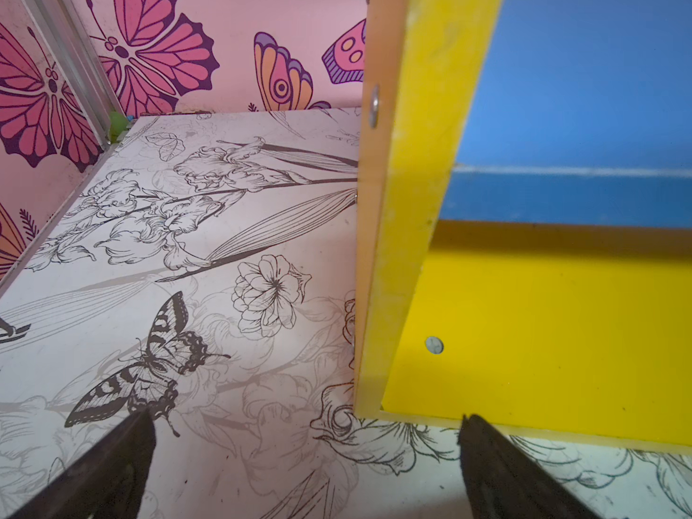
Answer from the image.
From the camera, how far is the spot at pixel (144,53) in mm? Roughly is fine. About 355 mm
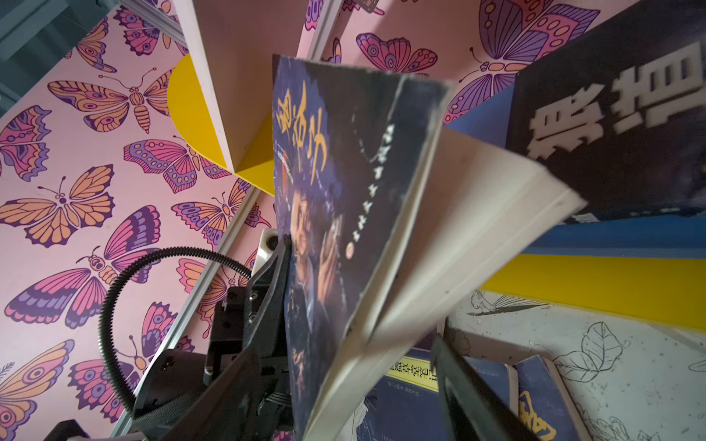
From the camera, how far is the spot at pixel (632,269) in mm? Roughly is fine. About 232 mm
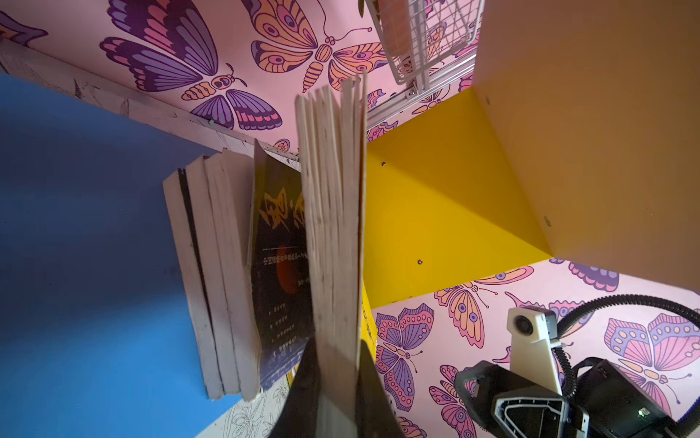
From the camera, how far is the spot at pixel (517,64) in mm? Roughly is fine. About 178 mm
